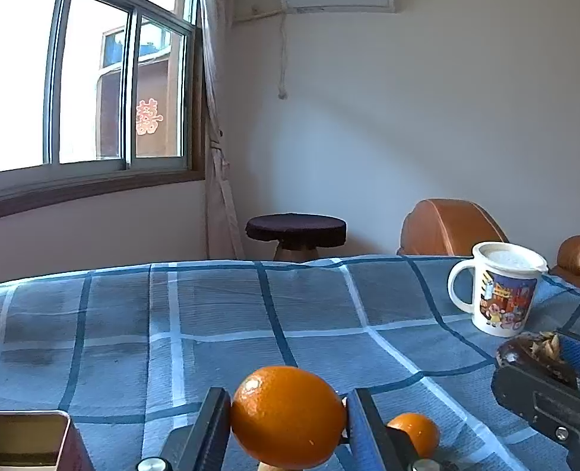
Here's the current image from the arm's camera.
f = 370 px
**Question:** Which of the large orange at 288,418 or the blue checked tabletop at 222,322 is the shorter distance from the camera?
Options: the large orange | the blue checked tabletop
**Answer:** the large orange

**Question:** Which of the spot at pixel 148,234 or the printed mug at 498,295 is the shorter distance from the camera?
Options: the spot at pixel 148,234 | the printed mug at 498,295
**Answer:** the printed mug at 498,295

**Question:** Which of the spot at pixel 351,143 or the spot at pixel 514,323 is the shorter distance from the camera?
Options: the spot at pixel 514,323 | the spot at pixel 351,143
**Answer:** the spot at pixel 514,323

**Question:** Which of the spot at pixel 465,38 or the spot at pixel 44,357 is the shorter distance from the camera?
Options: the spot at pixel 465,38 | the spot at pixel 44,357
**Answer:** the spot at pixel 44,357

